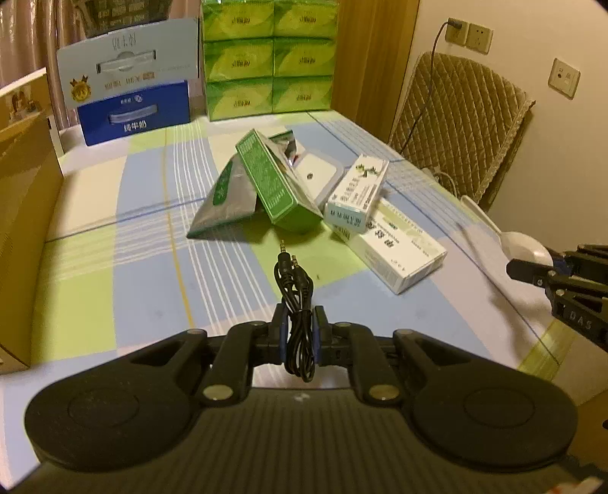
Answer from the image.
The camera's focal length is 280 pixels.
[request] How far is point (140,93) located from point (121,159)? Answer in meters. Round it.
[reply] It's about 0.14 m.
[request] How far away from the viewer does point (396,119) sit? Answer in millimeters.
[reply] Around 965 mm.
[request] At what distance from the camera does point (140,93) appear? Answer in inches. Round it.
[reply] Roughly 16 in.
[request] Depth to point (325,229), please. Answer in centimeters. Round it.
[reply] Roughly 31 cm from the viewpoint.
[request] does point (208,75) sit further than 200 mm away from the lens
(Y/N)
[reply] Y.
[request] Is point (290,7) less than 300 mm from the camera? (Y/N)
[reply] N.
